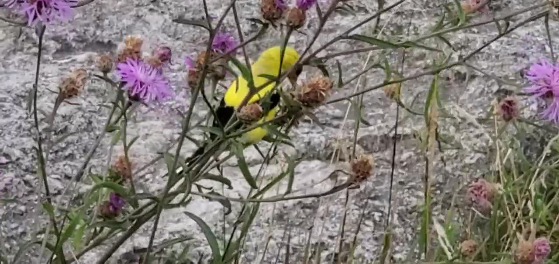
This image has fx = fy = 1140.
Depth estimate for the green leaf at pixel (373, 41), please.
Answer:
About 87.6cm.
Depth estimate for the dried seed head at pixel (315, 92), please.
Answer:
About 84.1cm.
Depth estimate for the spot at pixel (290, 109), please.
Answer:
About 86.0cm.
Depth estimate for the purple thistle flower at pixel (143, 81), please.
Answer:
About 85.6cm.
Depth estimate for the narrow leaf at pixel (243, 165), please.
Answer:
About 89.9cm.
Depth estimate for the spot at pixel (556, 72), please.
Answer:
About 93.1cm.
